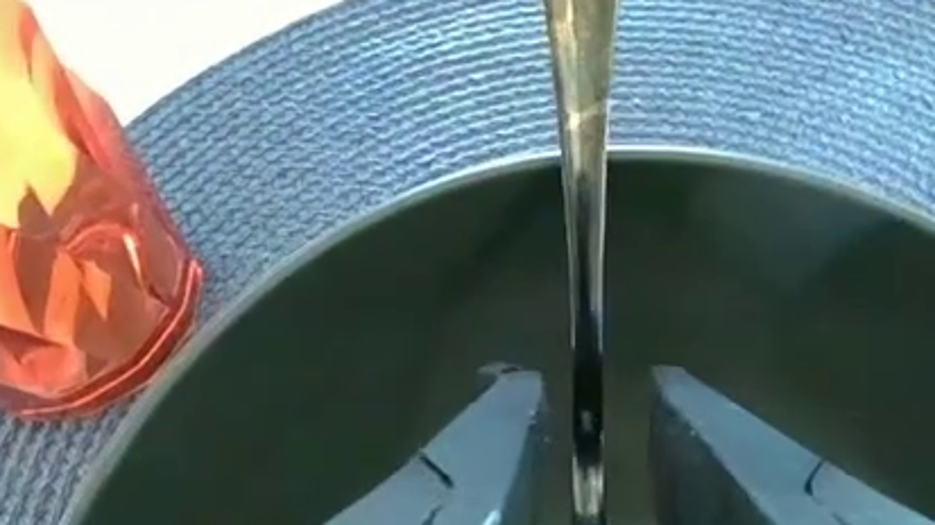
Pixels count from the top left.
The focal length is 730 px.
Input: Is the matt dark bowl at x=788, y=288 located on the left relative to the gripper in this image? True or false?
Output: False.
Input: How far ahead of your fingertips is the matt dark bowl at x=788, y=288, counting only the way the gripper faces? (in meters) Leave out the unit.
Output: 0.015
